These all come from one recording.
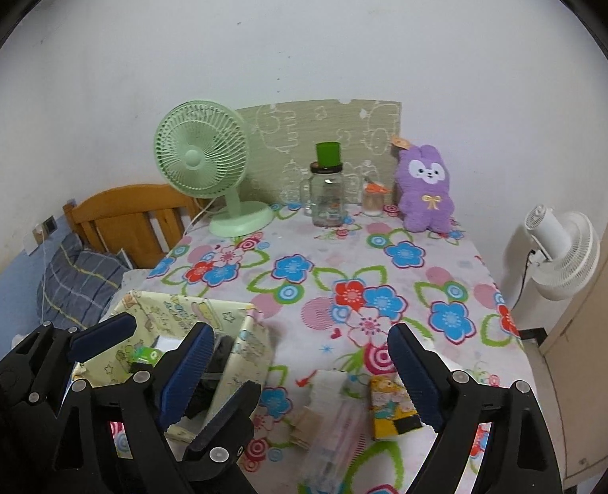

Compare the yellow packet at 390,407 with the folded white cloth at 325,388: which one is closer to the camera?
the yellow packet

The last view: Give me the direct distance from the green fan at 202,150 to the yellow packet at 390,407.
19.1 inches

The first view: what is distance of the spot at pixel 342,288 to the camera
15.3 inches

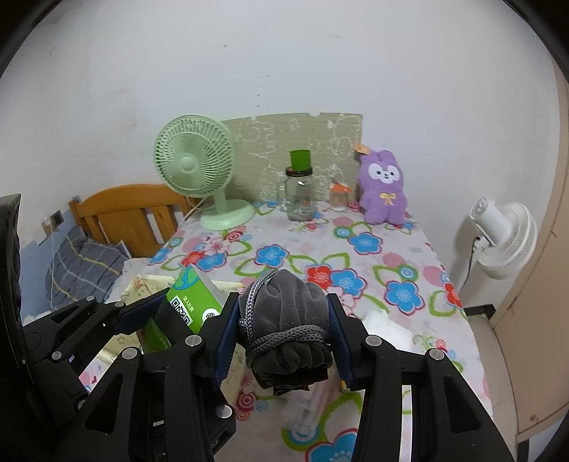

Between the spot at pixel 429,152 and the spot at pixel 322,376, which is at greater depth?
the spot at pixel 429,152

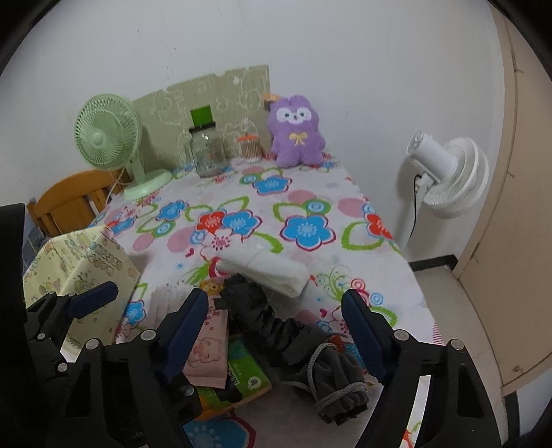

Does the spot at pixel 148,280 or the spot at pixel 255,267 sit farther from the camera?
the spot at pixel 148,280

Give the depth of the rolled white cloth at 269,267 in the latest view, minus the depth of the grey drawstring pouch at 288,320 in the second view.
4.3 inches

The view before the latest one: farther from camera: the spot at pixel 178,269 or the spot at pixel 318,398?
the spot at pixel 178,269

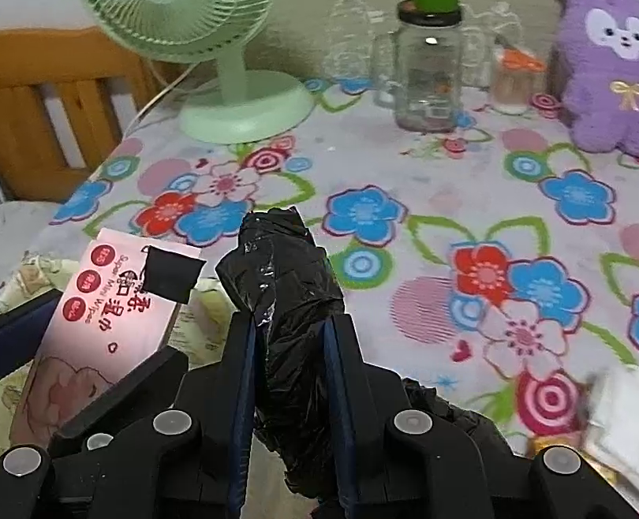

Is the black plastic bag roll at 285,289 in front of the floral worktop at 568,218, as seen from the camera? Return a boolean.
true

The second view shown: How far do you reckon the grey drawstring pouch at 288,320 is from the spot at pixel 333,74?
25.2 inches

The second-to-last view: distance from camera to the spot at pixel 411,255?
37.3 inches

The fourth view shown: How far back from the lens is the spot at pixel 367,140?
20.6 inches

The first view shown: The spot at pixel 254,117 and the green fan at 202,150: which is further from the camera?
the spot at pixel 254,117

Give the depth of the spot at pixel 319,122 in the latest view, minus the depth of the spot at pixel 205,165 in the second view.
4.5 inches

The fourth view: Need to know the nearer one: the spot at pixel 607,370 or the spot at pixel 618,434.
the spot at pixel 618,434

